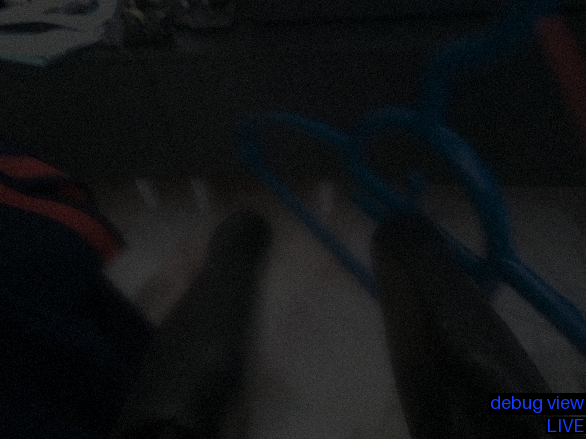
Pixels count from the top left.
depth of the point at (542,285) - 12 cm.
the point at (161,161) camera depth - 105 cm.
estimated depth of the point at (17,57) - 84 cm.
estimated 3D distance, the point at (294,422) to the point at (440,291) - 77 cm.
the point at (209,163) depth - 104 cm.
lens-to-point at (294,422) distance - 73 cm.
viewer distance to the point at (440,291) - 7 cm.
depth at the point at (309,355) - 82 cm.
